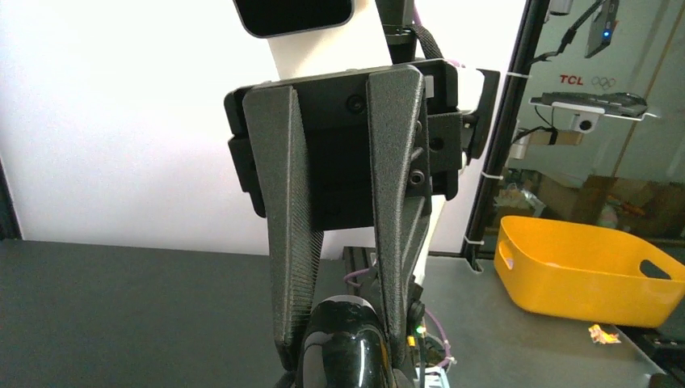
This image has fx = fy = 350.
Given the yellow bin seen at 577,271 and the spot at pixel 395,156, return the one farther from the camera.

The yellow bin seen at 577,271.

How much is the distance from the yellow bin seen at 577,271 to the spot at pixel 395,156? Roughly is fine.

Approx. 646 mm.

Is it more than 1500 mm from the camera to the spot at pixel 18,53?

No.

What's the depth to the spot at pixel 281,148? Roughly is fine.

Approx. 112 mm.

Less than 350 mm between the lens and the spot at pixel 11,227?

No.

Give me the depth of the spot at pixel 428,107. Roughly is fine.

Approx. 147 mm.

In this photo, does the spot at pixel 331,249 lie less than 1000 mm from the point the shot was taken from?

Yes.

For this image, determine the depth of the spot at pixel 473,330. Roughly is fine.

Approx. 606 mm.

